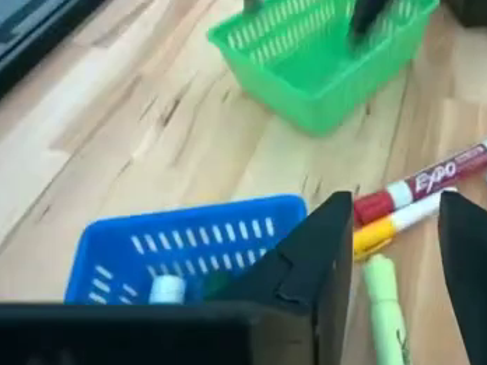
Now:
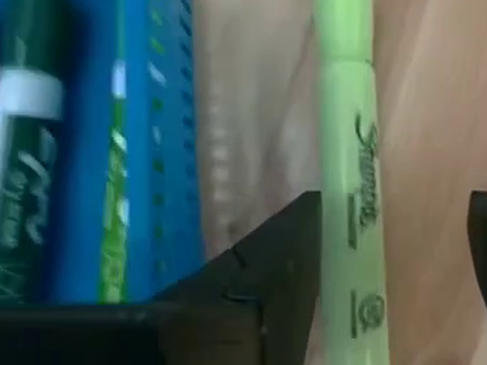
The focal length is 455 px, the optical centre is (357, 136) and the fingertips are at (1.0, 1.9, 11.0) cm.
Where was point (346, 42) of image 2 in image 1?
[384, 292]
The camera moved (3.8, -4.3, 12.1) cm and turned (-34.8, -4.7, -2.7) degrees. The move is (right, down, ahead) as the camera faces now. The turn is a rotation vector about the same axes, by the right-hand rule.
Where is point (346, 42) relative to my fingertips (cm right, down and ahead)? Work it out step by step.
In image 1: (384, 292)
Lens distortion: small
Without the rotation = (384, 292) rotated by (34.8, 4.7, 2.7) degrees = (421, 9)
Disparity in x = 421 - 346 = 75 px
Pixels from centre = 421 - 357 = 64 px
Depth = (focal length * move right - pixels from centre * move ahead) / disparity = (455 * 3.8 - 64 * 12.1) / 75 = (1729 - 774.4) / 75 = 954.6 / 75 = 12.7 cm
Right of the camera = (x - centre x) * depth / focal length = (346 - 357) * 12.7 / 455 = -0.3 cm
Down from the camera = (y - centre y) * depth / focal length = (42 - 136) * 12.7 / 455 = -2.6 cm
From the fingertips = (right, down, depth) - fingertips = (-0.3, -2.6, 12.7) - (1.0, 1.9, 11.0) = (-1.3, -4.5, 1.7) cm
Between the fingers? no
